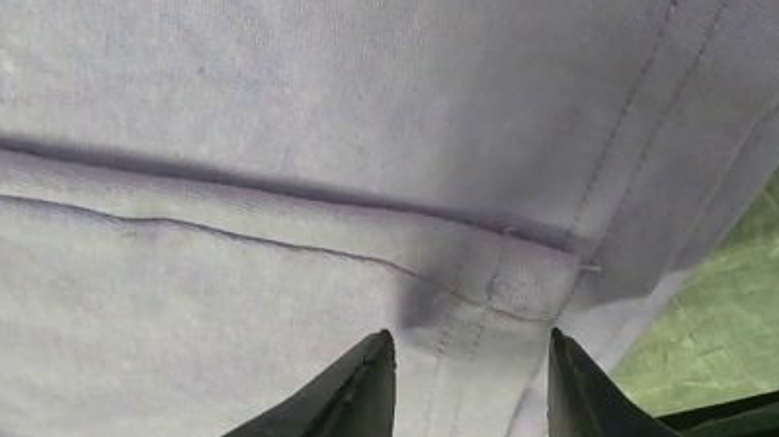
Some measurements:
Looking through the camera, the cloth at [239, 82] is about 127 millimetres away.
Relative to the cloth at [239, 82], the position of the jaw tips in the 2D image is lower.
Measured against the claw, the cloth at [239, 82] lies left.
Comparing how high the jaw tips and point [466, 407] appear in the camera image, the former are higher.
